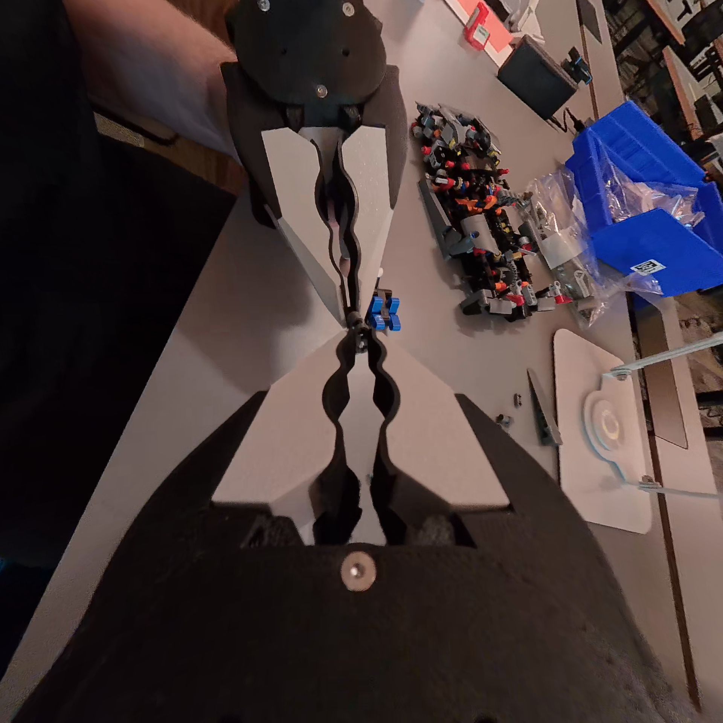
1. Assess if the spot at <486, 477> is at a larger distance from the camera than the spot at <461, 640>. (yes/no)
yes
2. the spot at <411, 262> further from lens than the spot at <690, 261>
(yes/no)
no
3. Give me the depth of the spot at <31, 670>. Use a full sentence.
The picture puts the spot at <31, 670> at a depth of 13.8 cm.
